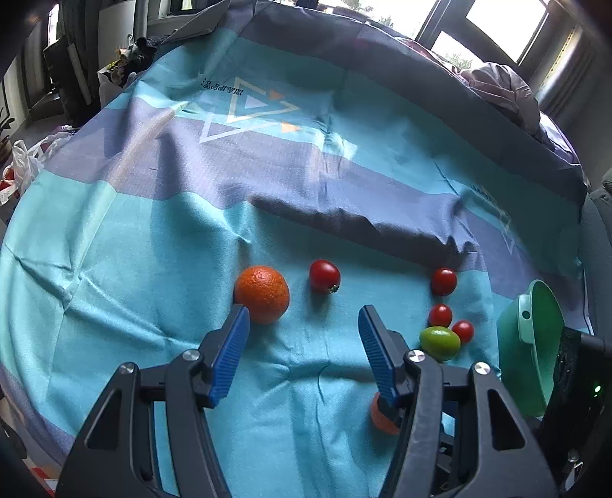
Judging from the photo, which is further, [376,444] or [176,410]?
[376,444]

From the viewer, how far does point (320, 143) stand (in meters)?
0.32

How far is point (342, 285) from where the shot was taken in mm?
213

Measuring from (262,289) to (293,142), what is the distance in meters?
0.23

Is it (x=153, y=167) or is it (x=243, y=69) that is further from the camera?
(x=243, y=69)

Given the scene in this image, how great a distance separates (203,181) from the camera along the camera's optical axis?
8.33 inches

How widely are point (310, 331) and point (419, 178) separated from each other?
31.5cm

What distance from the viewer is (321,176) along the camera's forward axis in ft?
0.90

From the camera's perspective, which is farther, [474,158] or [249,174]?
[474,158]

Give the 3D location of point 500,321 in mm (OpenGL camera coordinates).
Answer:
(257, -93, -221)

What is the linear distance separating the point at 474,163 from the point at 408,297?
1.518ft

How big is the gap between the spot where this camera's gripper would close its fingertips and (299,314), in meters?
0.06

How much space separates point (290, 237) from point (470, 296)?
22.0 cm

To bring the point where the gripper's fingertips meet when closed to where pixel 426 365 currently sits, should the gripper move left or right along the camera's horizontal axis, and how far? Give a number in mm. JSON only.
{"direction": "right", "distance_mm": 42}

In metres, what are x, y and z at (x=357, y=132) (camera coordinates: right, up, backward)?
(0.087, 0.204, -0.363)

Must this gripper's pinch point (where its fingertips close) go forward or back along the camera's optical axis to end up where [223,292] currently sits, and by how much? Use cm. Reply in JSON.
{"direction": "forward", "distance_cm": 1.9}

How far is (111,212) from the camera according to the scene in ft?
0.57

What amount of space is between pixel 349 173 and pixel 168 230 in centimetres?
22.9

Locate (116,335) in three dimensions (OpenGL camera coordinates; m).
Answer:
(-0.146, -0.065, -0.127)

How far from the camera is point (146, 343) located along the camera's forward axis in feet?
0.44

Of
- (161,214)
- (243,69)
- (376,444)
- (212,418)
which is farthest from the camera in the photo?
(243,69)

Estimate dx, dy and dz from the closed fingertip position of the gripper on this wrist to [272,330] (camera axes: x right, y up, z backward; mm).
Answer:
(-26, -27, -43)

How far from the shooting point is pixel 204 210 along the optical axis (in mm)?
178

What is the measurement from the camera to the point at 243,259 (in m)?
0.17

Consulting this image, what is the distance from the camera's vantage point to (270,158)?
10.78 inches

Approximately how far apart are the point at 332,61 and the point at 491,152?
456mm

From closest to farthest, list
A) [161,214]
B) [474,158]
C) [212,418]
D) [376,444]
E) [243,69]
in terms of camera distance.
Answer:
[212,418] → [376,444] → [161,214] → [243,69] → [474,158]
